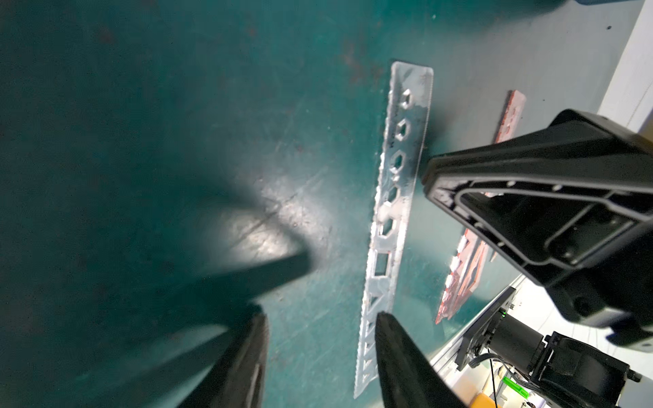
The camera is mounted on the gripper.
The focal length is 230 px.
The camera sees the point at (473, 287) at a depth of 28 centimetres.
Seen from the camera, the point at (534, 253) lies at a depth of 11 centimetres.
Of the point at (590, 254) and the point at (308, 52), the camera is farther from the point at (590, 254).
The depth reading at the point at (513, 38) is 15 centimetres.
